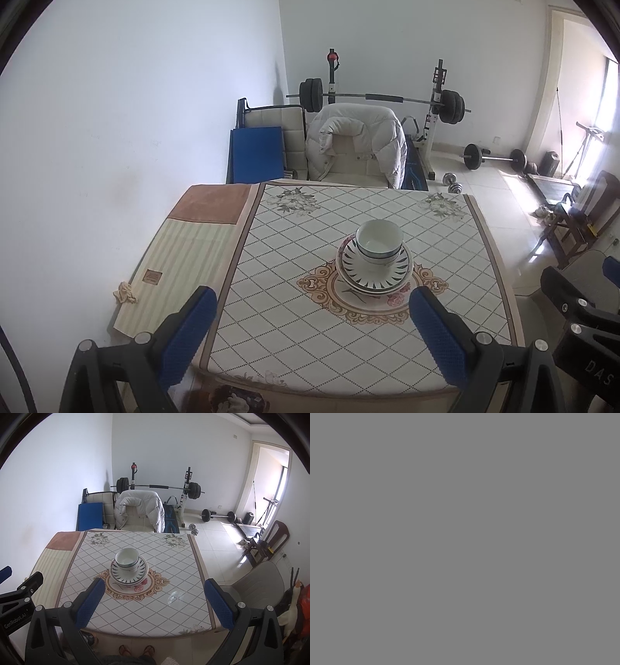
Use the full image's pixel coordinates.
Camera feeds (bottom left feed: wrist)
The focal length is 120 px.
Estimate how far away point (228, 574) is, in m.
1.46
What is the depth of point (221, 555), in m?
1.73
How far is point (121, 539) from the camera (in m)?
0.81
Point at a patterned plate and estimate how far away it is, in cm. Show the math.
Location: (128, 573)
Opposite edges: (110, 574), (148, 569)
Size in the image = sqrt((148 - 110)**2 + (574 - 569)**2) = 38 px
Actual size ~ 19.4 cm
Distance = focal length * actual size / size in the image = 120 * 19.4 / 38 = 61.3 cm
